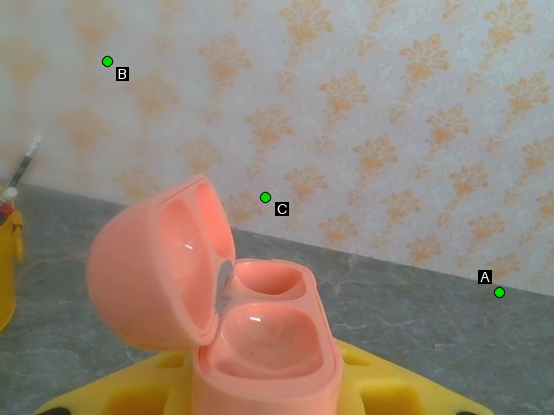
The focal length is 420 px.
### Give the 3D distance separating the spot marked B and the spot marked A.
65.8 cm

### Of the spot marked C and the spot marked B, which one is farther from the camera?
The spot marked C

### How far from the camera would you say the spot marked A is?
67.6 cm

